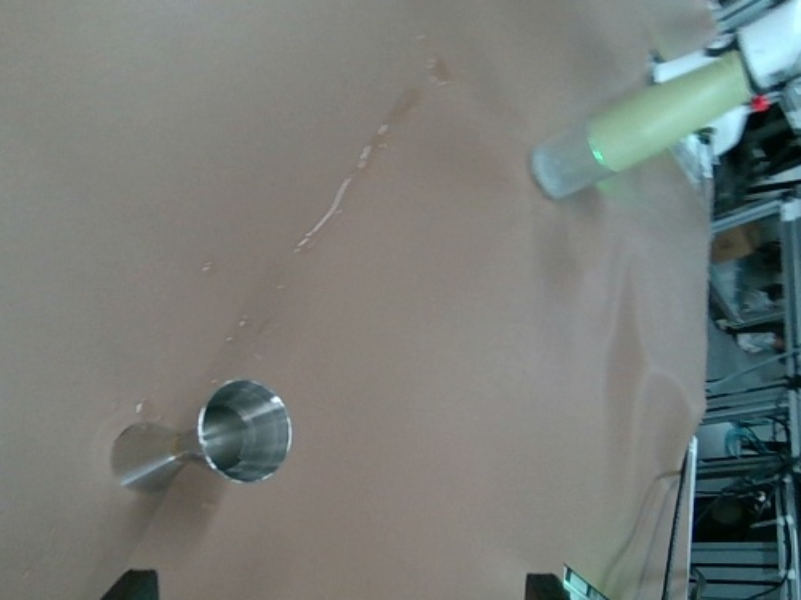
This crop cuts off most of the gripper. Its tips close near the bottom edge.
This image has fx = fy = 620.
To grasp the jigger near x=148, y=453, the jaws have to slide left.
The range from the camera to the jigger is 14 inches.
